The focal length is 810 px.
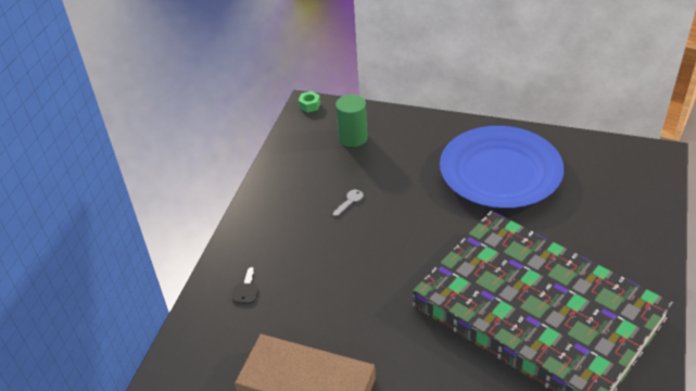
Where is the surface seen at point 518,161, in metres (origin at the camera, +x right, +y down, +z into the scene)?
(0.208, -0.042, 0.993)

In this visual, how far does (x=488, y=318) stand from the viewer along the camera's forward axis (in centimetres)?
79.9

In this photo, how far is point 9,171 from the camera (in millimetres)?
1103

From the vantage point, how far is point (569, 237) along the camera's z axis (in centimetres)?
90.5

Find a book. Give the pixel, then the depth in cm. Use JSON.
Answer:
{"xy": [543, 310], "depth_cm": 80.3}

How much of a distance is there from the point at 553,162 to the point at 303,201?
0.30 meters

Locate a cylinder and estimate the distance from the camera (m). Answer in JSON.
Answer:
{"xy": [352, 120], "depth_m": 1.004}

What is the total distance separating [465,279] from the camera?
0.84m

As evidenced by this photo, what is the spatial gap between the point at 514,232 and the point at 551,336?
138 millimetres

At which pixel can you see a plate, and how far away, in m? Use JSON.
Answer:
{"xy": [502, 166], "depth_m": 0.987}

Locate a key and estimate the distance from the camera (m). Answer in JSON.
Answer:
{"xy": [351, 199], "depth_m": 0.962}

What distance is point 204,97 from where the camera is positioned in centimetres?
218.5

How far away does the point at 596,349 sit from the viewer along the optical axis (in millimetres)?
767

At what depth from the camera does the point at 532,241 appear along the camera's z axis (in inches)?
34.19

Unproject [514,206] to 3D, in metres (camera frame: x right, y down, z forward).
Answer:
(0.189, 0.013, 0.922)

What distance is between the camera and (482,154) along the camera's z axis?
1005mm

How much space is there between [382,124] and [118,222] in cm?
58.1
